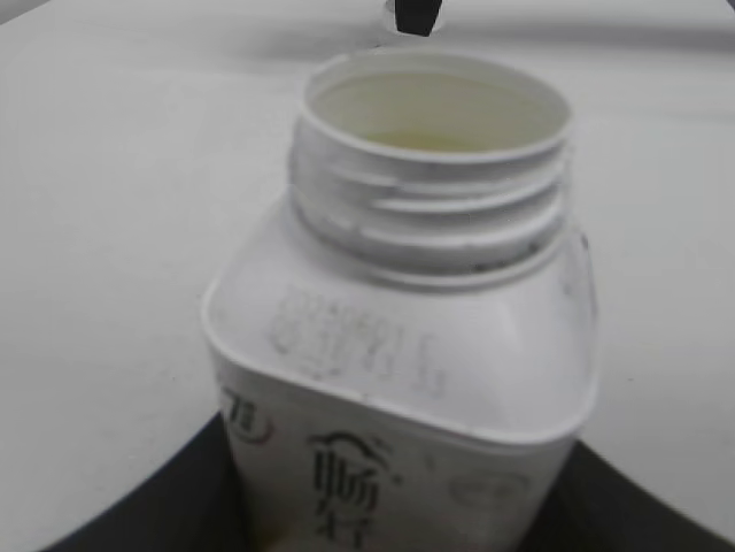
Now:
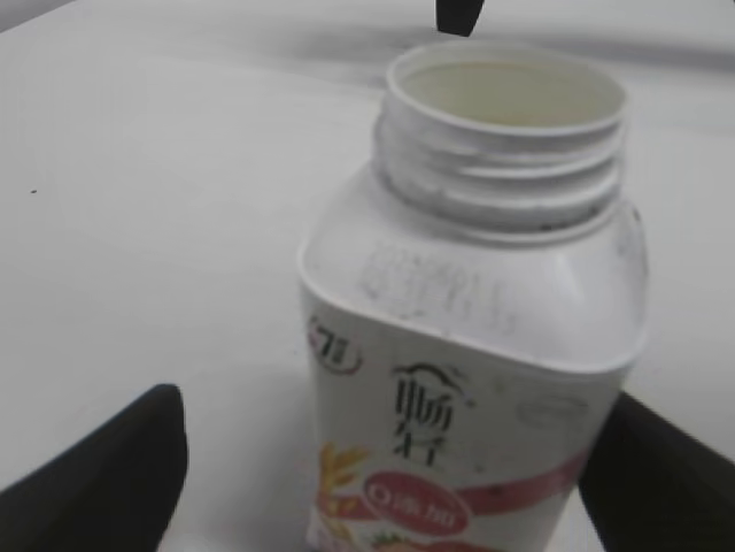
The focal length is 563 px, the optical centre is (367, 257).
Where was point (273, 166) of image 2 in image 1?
[230, 174]
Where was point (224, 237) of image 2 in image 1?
[177, 255]
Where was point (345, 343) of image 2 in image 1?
[252, 407]
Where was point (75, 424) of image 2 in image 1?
[12, 476]
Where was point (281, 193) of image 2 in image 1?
[239, 204]
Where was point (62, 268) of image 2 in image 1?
[2, 301]
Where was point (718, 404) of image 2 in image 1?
[704, 406]
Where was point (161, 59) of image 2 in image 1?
[112, 66]
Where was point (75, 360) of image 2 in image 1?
[13, 403]
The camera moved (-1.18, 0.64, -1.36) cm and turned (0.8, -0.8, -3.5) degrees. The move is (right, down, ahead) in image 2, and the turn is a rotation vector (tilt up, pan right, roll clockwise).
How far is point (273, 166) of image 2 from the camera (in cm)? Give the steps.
Same point in image 1: (230, 174)
Lens distortion: small
Without the rotation = (230, 174) rotated by (-0.8, 0.8, 3.5) degrees = (244, 174)
Disparity in x = 244 − 273 = -29 px
Pixels from centre = 244 − 367 = -123 px
Depth = (focal length × move right − pixels from centre × move ahead) ÷ disparity = (563 × (-1.18) − (-123) × (-1.36)) ÷ (-29) = (-664.34 − 167.28) ÷ (-29) = -831.62 ÷ (-29) = 28.7 cm
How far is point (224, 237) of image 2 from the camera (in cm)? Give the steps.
Same point in image 1: (177, 255)
Lens distortion: small
Without the rotation = (177, 255) rotated by (-0.8, 0.8, 3.5) degrees = (186, 252)
Disparity in x = 186 − 224 = -38 px
Pixels from centre = 186 − 367 = -181 px
Depth = (focal length × move right − pixels from centre × move ahead) ÷ disparity = (563 × (-1.18) − (-181) × (-1.36)) ÷ (-38) = (-664.34 − 246.16) ÷ (-38) = -910.5 ÷ (-38) = 24.0 cm
